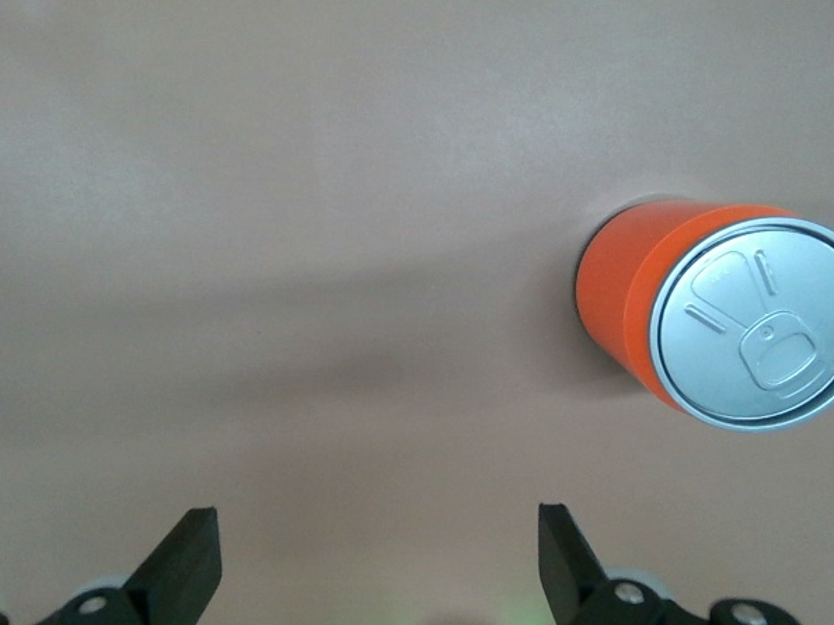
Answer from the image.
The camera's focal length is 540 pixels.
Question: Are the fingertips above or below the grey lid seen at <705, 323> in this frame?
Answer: below

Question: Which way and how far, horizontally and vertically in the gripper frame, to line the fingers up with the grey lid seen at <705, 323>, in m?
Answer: right by 0.227 / up by 0.027

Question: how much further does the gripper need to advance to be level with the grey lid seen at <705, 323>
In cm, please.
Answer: 23.7

